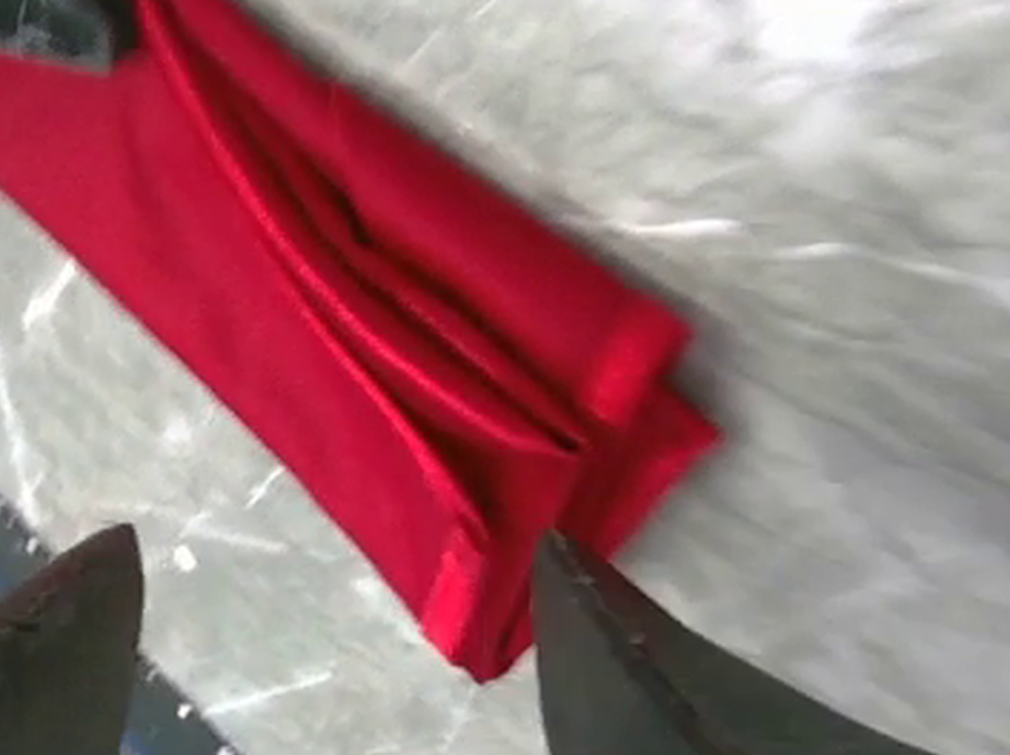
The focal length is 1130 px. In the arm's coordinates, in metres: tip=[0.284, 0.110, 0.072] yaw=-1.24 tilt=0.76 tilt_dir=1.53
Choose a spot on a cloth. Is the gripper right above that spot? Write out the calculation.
Cloth: at (447, 370)
Spot straight below the gripper: (498, 437)
Gap right in the picture ~ -0.012 m
Gap up in the picture ~ 0.006 m
Picture right, in the arm's axes = (cos(yaw), sin(yaw)) = (cos(-1.24), sin(-1.24)) = (0.325, -0.946)
Picture up, in the arm's axes = (-sin(yaw), cos(yaw)) = (0.946, 0.325)
Move = gap right * picture right + gap up * picture up = -0.012 * (0.325, -0.946) + 0.006 * (0.946, 0.325) = (0.002, 0.013) m
New position = tip + move = (0.284, 0.110) + (0.002, 0.013) = (0.286, 0.123) m
Distance to move = sqrt(0.002**2 + 0.013**2) = 0.013 m
Lined up (within 0.02 m)? 0.013 < 0.02, so yes
